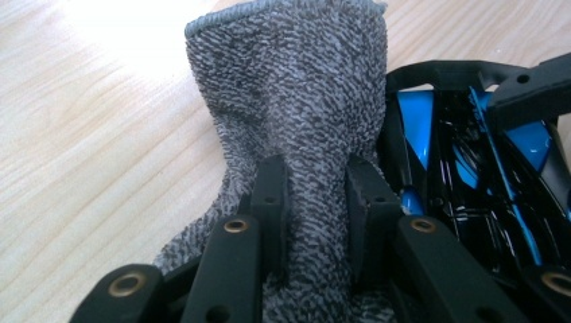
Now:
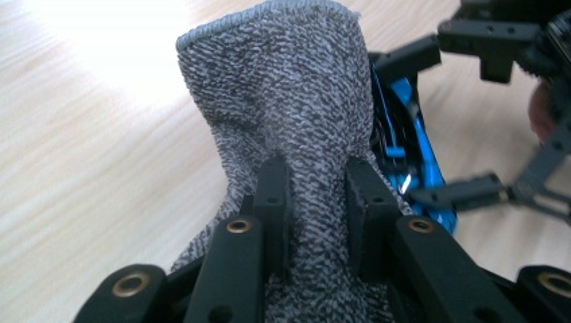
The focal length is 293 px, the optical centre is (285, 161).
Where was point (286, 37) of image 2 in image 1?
moved
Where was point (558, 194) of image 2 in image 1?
out of view
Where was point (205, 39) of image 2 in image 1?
moved
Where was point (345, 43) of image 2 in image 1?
moved
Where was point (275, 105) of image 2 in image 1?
moved
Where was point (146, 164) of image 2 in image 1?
[55, 284]
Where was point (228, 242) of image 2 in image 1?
on the gripper
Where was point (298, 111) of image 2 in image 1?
moved
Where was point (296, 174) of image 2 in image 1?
moved
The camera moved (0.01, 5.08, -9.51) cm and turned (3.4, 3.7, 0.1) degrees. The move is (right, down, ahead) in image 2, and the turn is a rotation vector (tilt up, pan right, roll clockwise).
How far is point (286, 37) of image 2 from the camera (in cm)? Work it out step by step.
Match in image 1: it moved, so can't triangulate
Depth by eye ≈ 8.3 cm
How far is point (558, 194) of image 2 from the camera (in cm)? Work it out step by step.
Match in image 1: out of view, so can't triangulate
Depth by eye ≈ 12.5 cm
